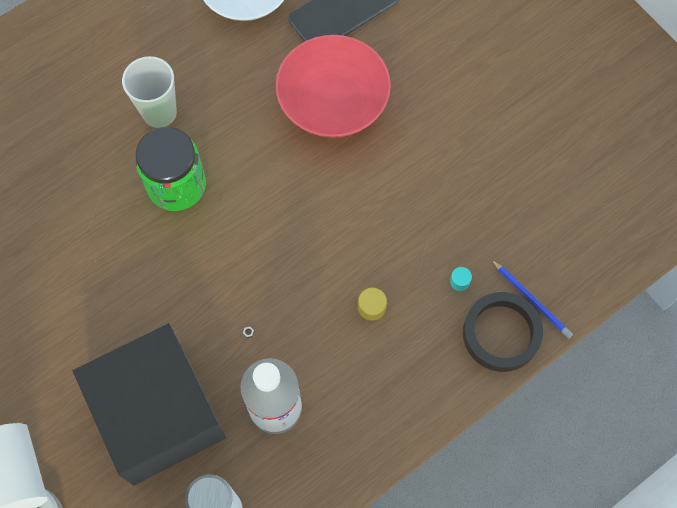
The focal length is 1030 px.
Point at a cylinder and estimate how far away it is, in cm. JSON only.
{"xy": [460, 279], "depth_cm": 134.9}
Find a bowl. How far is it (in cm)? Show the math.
Position in the image: (333, 85)
Opposite edges: (295, 123), (371, 47)
Apparent size = √((371 - 295)² + (123 - 47)²) = 107 px
Real size ≈ 15.3 cm
Distance = focal length × real size / apparent size = 1030 × 15.3 / 107 = 147.3 cm
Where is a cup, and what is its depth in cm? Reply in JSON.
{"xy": [150, 86], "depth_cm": 143.3}
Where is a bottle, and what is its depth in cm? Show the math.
Position in the image: (271, 395)
Opposite edges: (246, 406), (298, 385)
Apparent size = √((298 - 246)² + (406 - 385)²) = 56 px
Real size ≈ 6.4 cm
Distance = focal length × real size / apparent size = 1030 × 6.4 / 56 = 117.7 cm
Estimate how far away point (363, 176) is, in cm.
142.3
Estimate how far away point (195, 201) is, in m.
1.399
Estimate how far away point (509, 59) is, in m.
1.485
